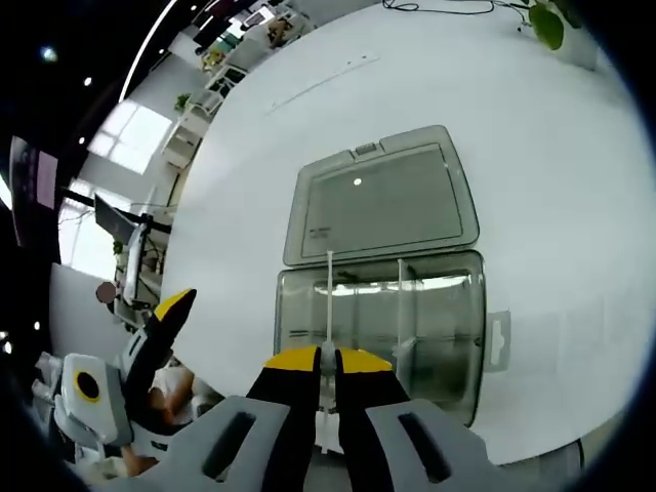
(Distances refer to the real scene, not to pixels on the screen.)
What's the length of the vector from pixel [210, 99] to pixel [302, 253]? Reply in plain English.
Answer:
Straight line: 140.7 in.
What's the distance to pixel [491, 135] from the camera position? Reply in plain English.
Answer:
About 5.9 in from the camera.
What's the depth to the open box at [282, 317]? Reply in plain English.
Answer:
Estimated at 7.1 in.
